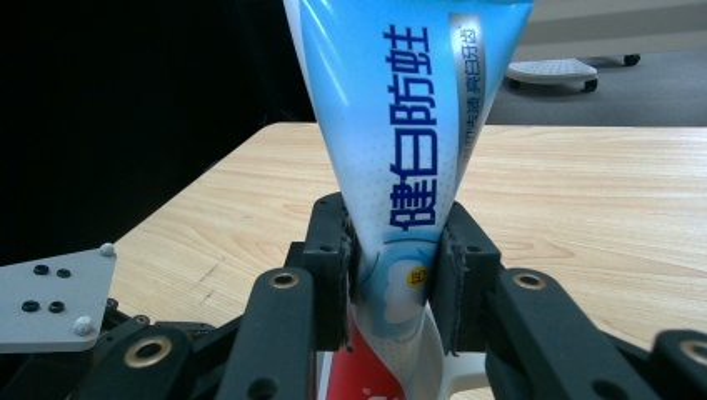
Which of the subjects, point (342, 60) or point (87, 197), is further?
point (87, 197)

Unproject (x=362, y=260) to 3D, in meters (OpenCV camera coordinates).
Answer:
(0.002, 0.014, 0.085)

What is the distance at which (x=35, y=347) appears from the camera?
117 mm

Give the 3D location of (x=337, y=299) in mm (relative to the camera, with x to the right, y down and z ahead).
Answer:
(-3, 21, 78)

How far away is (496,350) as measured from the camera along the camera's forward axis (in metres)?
0.070

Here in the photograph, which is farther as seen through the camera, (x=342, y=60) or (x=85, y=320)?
(x=85, y=320)

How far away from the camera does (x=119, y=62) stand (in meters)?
1.149

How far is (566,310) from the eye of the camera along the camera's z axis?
6.2cm

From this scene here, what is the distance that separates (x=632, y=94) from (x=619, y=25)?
55.9cm

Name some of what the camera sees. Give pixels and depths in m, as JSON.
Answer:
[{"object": "tube", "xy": [401, 135], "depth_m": 0.076}]

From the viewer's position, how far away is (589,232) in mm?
258

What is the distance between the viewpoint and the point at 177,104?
4.461 feet

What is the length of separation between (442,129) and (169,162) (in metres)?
1.506

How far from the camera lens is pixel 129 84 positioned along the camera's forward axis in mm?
1191

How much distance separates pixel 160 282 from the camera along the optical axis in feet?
1.031

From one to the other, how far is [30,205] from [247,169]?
98.6cm

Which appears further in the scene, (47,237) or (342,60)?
(47,237)

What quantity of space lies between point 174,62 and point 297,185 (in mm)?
1185
